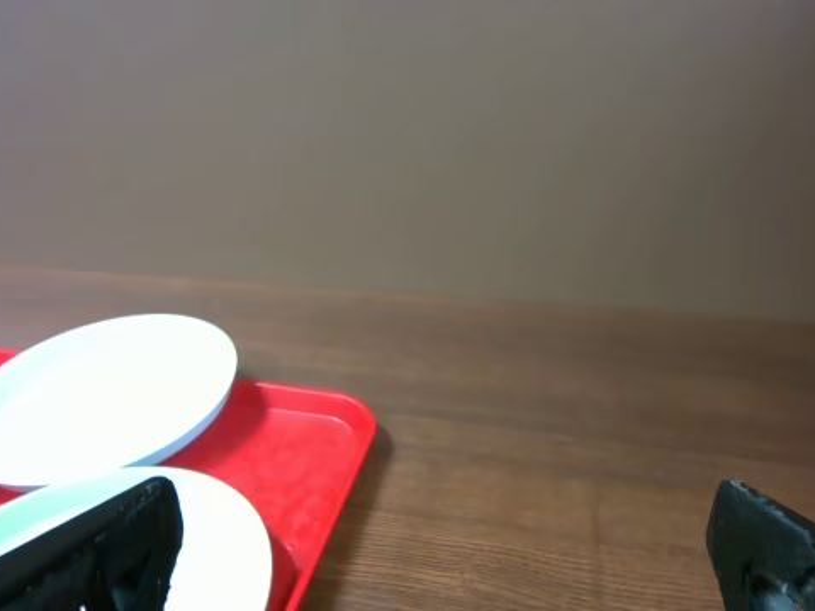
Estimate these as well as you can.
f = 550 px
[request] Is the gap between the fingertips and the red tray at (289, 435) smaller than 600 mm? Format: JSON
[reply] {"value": true}
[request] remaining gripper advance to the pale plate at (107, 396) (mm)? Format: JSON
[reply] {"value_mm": 279}
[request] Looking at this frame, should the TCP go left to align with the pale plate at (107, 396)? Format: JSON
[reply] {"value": true}
